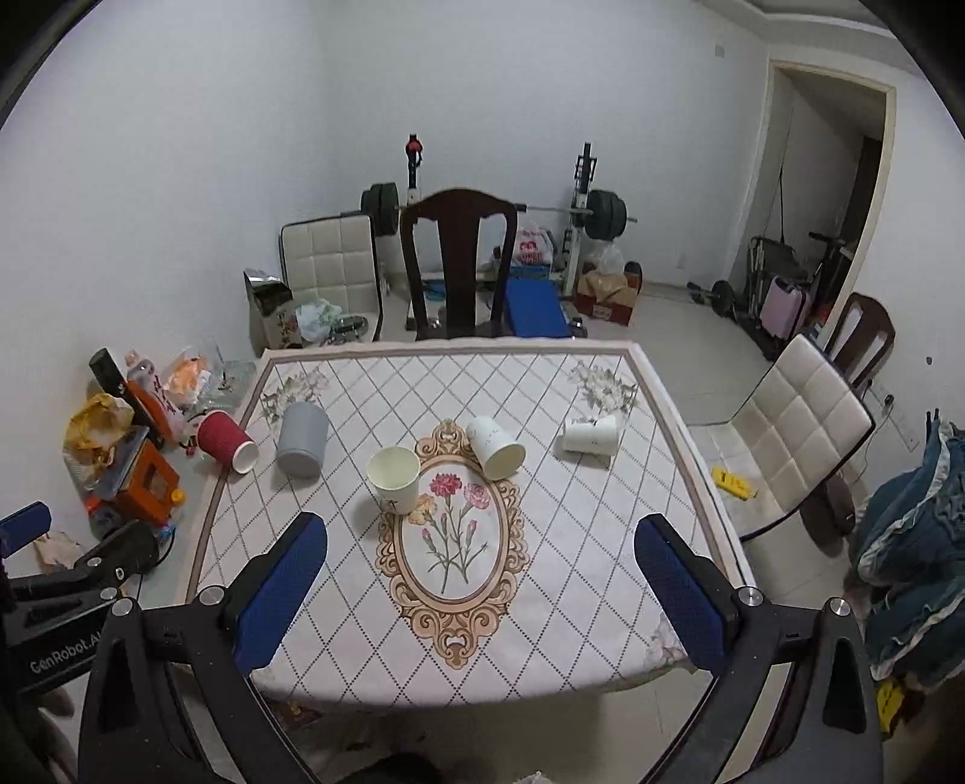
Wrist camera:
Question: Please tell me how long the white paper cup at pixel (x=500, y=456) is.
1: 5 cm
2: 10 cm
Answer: 2

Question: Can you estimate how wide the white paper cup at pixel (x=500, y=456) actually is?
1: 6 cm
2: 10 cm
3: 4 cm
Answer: 1

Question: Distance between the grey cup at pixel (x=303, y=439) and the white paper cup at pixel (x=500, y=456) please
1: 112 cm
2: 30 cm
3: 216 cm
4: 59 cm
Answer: 2

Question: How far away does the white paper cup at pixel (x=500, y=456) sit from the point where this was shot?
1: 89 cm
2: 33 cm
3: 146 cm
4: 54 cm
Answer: 4

